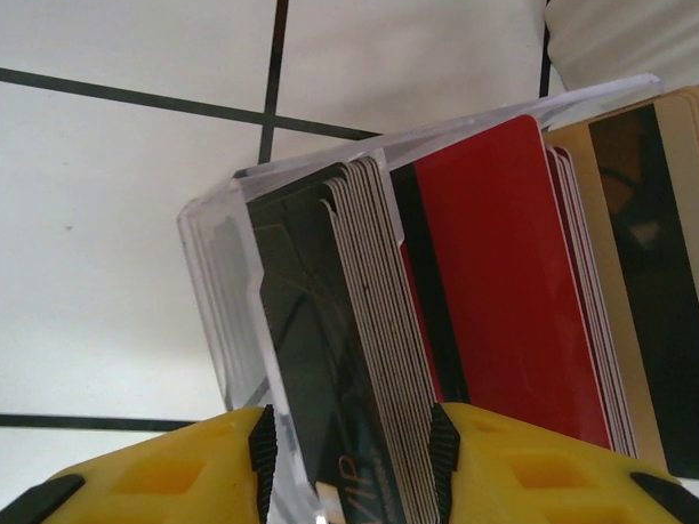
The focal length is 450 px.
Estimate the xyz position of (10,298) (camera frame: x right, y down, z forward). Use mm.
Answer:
(-99, 11, 129)

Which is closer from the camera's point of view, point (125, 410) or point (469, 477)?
point (469, 477)

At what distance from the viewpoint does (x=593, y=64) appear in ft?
0.522

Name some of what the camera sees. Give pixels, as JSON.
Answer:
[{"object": "credit cards", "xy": [481, 269]}, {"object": "clear box", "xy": [224, 281]}]

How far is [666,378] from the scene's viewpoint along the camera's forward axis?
101mm

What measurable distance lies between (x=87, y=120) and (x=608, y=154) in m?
0.142

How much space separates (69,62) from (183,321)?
0.085m

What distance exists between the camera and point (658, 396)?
0.103 m

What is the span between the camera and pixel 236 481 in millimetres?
70

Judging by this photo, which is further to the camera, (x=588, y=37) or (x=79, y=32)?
(x=588, y=37)

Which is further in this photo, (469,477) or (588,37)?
(588,37)

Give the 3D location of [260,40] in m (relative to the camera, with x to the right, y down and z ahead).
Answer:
(-0.029, -0.073, 0.147)

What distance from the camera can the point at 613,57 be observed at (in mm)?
151

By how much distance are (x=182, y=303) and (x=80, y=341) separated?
0.031m

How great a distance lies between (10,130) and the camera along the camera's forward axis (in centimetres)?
13.0

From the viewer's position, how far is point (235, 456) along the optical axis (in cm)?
7.1

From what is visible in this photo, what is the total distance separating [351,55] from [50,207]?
0.350 feet

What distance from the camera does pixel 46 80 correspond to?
0.132 metres
